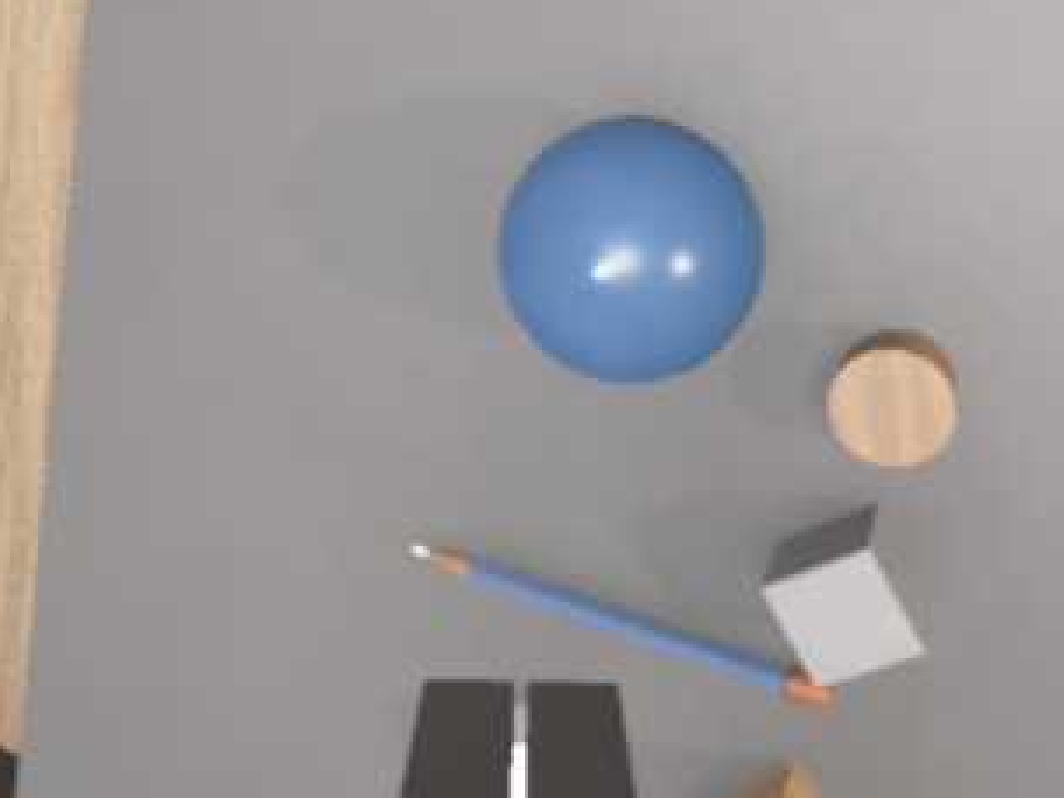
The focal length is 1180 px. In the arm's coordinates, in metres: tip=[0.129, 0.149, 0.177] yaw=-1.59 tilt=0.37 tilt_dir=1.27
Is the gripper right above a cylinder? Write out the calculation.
Cylinder: at (894, 397)
Going straight down, the gripper lands at: (826, 250)
Error right in the image ≈ 0.023 m
Error up in the image ≈ -0.032 m
Image right, in the arm's axes = (cos(yaw), sin(yaw)) = (cos(-1.59), sin(-1.59)) = (-0.019, -1.000)
Image up, in the arm's axes = (-sin(yaw), cos(yaw)) = (1.000, -0.019)
Move = error right * image right + error up * image up = 0.023 * (-0.019, -1.000) + (-0.032) * (1.000, -0.019) = (-0.032, -0.022) m
New position = tip + move = (0.129, 0.149) + (-0.032, -0.022) = (0.097, 0.127) m
Distance to move = sqrt((-0.032)^2 + (-0.022)^2) = 0.039 m
Lined up (within 0.02 m)? 0.039 >= 0.02, so no
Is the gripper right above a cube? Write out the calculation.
Cube: at (848, 596)
Going straight down, the gripper lands at: (826, 250)
Error right in the image ≈ 0.017 m
Error up in the image ≈ -0.082 m
Image right, in the arm's axes = (cos(yaw), sin(yaw)) = (cos(-1.59), sin(-1.59)) = (-0.019, -1.000)
Image up, in the arm's axes = (-sin(yaw), cos(yaw)) = (1.000, -0.019)
Move = error right * image right + error up * image up = 0.017 * (-0.019, -1.000) + (-0.082) * (1.000, -0.019) = (-0.082, -0.015) m
New position = tip + move = (0.129, 0.149) + (-0.082, -0.015) = (0.047, 0.134) m
Distance to move = sqrt((-0.082)^2 + (-0.015)^2) = 0.083 m
Lined up (within 0.02 m)? 0.083 >= 0.02, so no
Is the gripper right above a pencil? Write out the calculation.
Pencil: at (635, 628)
Going straight down, the gripper lands at: (826, 250)
Error right in the image ≈ -0.044 m
Error up in the image ≈ -0.117 m
Image right, in the arm's axes = (cos(yaw), sin(yaw)) = (cos(-1.59), sin(-1.59)) = (-0.019, -1.000)
Image up, in the arm's axes = (-sin(yaw), cos(yaw)) = (1.000, -0.019)
Move = error right * image right + error up * image up = -0.044 * (-0.019, -1.000) + (-0.117) * (1.000, -0.019) = (-0.116, 0.046) m
New position = tip + move = (0.129, 0.149) + (-0.116, 0.046) = (0.013, 0.195) m
Distance to move = sqrt((-0.116)^2 + 0.046^2) = 0.125 m
Lined up (within 0.02 m)? 0.125 >= 0.02, so no
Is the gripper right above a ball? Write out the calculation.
Ball: at (631, 250)
Going straight down, the gripper lands at: (826, 250)
Error right in the image ≈ -0.035 m
Error up in the image ≈ 0.009 m
Image right, in the arm's axes = (cos(yaw), sin(yaw)) = (cos(-1.59), sin(-1.59)) = (-0.019, -1.000)
Image up, in the arm's axes = (-sin(yaw), cos(yaw)) = (1.000, -0.019)
Move = error right * image right + error up * image up = -0.035 * (-0.019, -1.000) + 0.009 * (1.000, -0.019) = (0.010, 0.035) m
New position = tip + move = (0.129, 0.149) + (0.010, 0.035) = (0.139, 0.184) m
Distance to move = sqrt(0.010^2 + 0.035^2) = 0.036 m
Lined up (within 0.02 m)? 0.036 >= 0.02, so no
